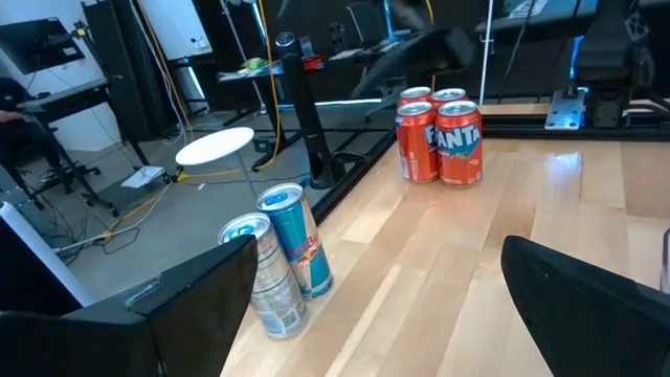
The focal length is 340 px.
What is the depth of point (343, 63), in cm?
249.3
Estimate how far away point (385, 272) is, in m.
0.416
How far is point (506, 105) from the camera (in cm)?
79.5
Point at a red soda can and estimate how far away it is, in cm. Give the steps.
Position in the image: (415, 94)
Edge pixels: (398, 98), (430, 92)
Size in pixels = √((430 - 398)² + (98 - 92)²) = 33 px
Physical size ≈ 5.5 cm
Distance = focal length × physical size / size in pixels = 340 × 5.5 / 33 = 56.7 cm
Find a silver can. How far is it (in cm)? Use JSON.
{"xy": [277, 302], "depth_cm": 34.4}
